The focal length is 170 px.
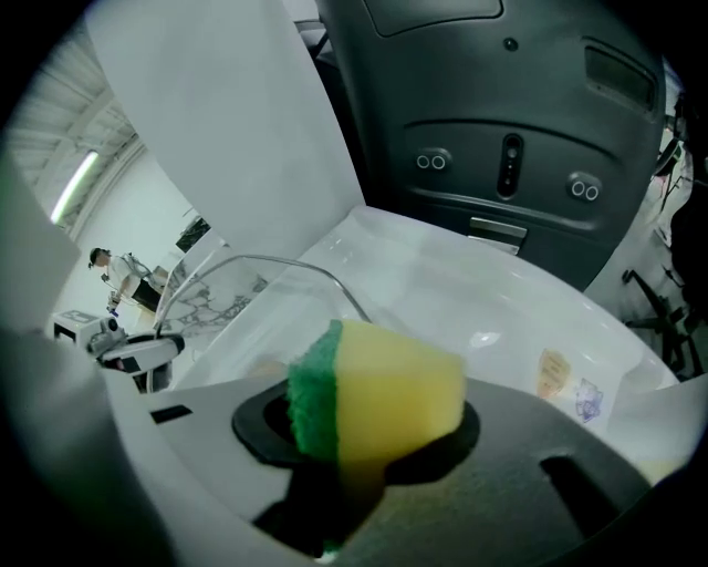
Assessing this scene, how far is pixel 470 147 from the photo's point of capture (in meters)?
0.163

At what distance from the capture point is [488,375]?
10.7 cm

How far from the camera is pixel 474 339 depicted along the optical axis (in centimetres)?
12.7

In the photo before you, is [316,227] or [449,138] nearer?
[449,138]

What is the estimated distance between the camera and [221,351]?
194 mm

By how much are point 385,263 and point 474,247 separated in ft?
0.334

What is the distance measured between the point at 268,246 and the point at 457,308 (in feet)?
0.852

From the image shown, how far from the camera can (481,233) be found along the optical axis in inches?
9.71

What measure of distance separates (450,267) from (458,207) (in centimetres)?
15.2

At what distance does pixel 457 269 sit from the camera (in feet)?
0.522

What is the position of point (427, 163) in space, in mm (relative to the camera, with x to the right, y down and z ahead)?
(114, -182, 220)

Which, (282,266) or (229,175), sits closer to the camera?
(229,175)

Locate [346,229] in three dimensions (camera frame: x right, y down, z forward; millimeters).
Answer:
(-13, -77, 253)

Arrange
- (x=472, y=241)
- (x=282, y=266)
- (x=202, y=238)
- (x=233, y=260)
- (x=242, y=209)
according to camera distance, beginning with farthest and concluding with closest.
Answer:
(x=202, y=238) > (x=233, y=260) > (x=282, y=266) > (x=242, y=209) > (x=472, y=241)

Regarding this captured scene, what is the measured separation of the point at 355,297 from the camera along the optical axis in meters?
0.200

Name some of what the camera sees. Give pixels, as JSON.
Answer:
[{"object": "dark appliance", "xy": [508, 122]}]

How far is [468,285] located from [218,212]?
301 millimetres

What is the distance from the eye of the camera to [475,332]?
0.422ft
